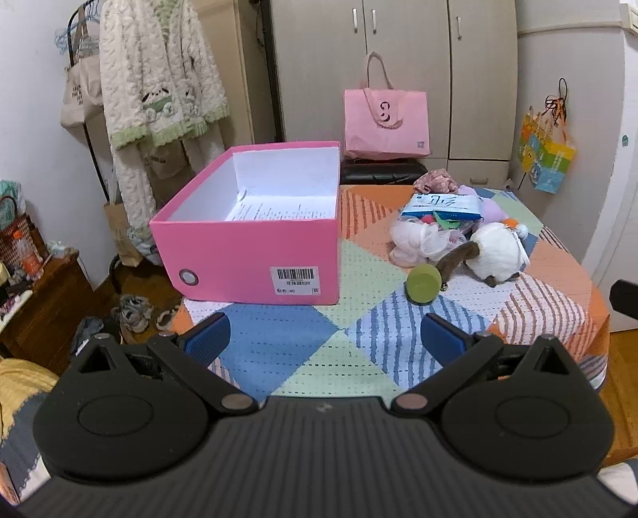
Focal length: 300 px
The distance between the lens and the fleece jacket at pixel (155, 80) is 75.4 centimetres.
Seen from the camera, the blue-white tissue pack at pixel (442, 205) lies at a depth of 41.2 centimetres.
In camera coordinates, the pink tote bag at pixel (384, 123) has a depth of 100.9 centimetres.
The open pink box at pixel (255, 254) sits 29.2 centimetres from the camera.
